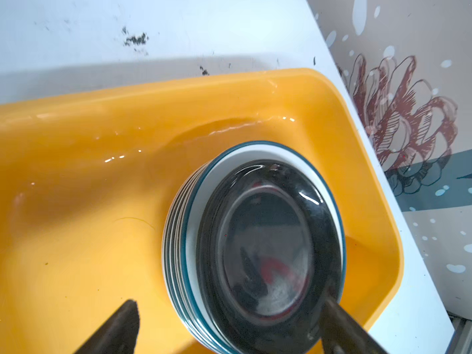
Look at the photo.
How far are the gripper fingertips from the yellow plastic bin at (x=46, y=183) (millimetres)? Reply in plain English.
It measures 174 millimetres.
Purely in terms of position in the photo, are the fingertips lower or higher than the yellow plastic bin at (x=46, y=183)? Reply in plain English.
The fingertips are lower in the photo.
